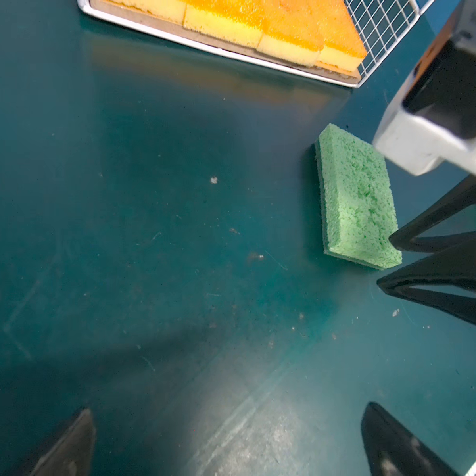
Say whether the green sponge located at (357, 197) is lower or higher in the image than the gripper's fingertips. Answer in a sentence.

The green sponge located at (357, 197) is higher in the image.

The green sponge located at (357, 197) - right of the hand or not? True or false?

True

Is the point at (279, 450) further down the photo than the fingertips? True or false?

True.

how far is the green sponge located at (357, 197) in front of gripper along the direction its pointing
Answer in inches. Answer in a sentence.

Along the gripper's pointing direction, the green sponge located at (357, 197) lies ahead of the fingertips by 6.2 in.

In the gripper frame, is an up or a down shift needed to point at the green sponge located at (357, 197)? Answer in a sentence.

In the end effector's frame, pointing straight at the green sponge located at (357, 197) requires the gripper to move up.

